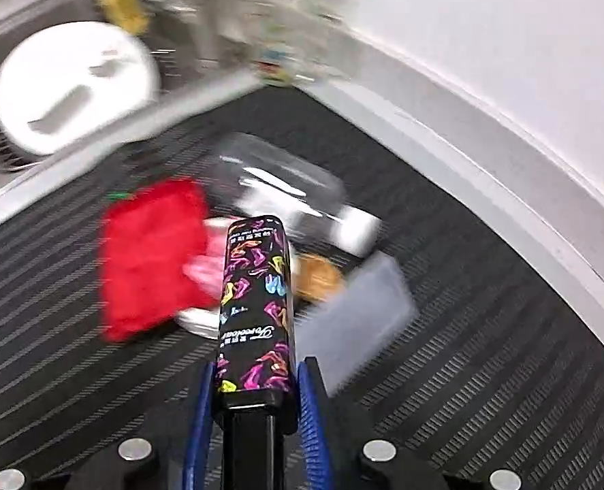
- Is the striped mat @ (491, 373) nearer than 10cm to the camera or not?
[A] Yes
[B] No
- [B] No
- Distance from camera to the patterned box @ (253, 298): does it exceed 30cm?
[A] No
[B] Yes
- [A] No
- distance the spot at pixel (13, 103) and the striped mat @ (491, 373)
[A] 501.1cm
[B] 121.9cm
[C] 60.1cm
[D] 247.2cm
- [C] 60.1cm
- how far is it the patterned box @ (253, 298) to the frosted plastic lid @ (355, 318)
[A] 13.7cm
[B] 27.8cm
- [A] 13.7cm
